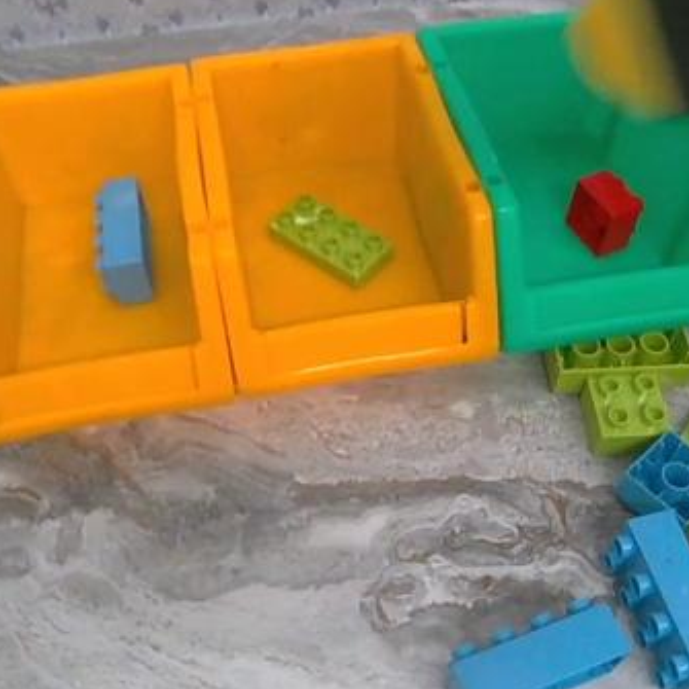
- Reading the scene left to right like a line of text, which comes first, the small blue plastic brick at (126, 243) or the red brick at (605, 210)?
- The small blue plastic brick.
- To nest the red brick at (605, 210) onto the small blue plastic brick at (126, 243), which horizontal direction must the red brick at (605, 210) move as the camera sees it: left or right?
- Left.
